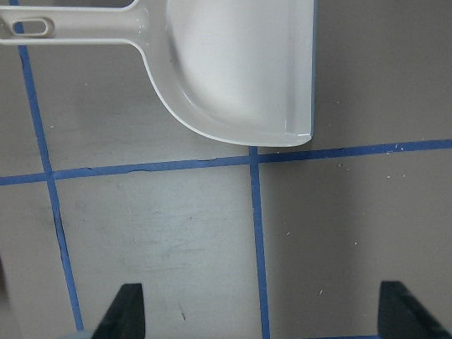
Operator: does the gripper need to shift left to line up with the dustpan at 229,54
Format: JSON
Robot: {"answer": true}
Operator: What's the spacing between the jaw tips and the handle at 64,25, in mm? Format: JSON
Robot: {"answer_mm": 299}
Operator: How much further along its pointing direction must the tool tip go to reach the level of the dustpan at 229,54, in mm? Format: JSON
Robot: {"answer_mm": 277}
